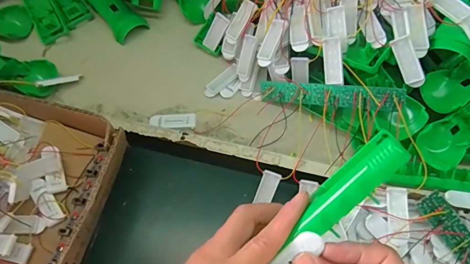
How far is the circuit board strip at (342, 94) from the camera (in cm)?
41.8
